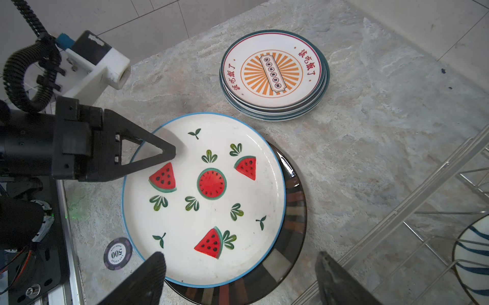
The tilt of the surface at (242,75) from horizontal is 6°.
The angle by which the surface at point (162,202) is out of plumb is 62°.
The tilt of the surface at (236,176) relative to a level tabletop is 15°.
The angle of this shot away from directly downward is 27°.
